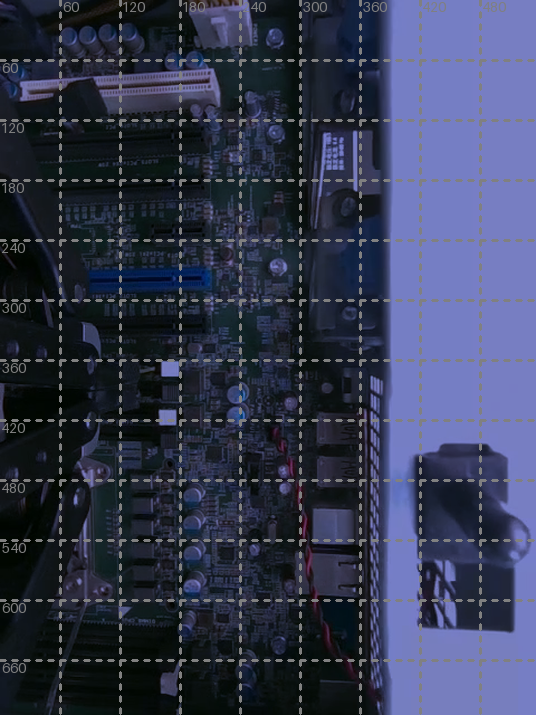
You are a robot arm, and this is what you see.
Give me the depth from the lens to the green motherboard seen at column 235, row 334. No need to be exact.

20 cm

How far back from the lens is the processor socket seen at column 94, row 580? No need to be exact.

21 cm

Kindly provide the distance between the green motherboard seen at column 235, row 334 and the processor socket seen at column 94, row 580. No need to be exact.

13 cm

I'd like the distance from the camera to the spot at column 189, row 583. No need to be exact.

19 cm

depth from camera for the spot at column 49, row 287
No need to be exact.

9 cm

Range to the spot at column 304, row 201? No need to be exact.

19 cm

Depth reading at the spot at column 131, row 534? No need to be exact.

20 cm

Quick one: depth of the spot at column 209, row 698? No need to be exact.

20 cm

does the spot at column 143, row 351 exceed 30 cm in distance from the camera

No

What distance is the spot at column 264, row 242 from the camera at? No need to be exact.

20 cm

